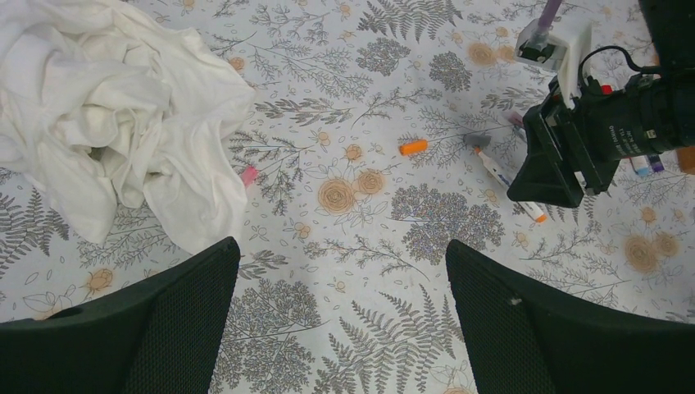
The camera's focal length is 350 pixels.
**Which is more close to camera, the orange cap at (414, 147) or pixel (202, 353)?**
pixel (202, 353)

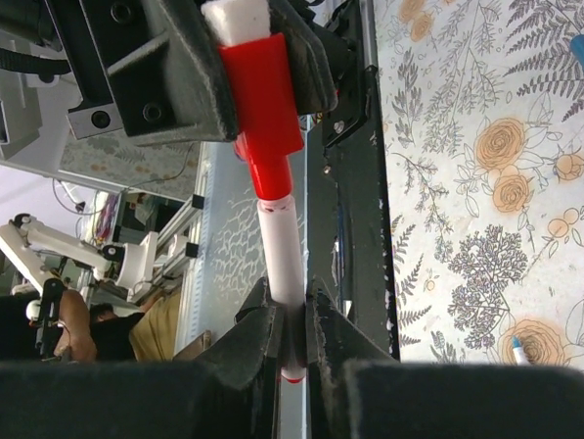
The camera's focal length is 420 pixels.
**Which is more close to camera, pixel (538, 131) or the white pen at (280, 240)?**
white pen at (280, 240)

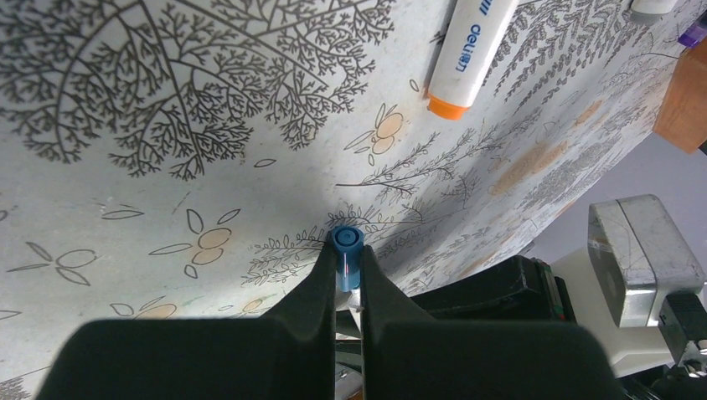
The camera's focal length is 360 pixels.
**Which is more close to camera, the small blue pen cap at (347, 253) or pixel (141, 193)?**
pixel (141, 193)

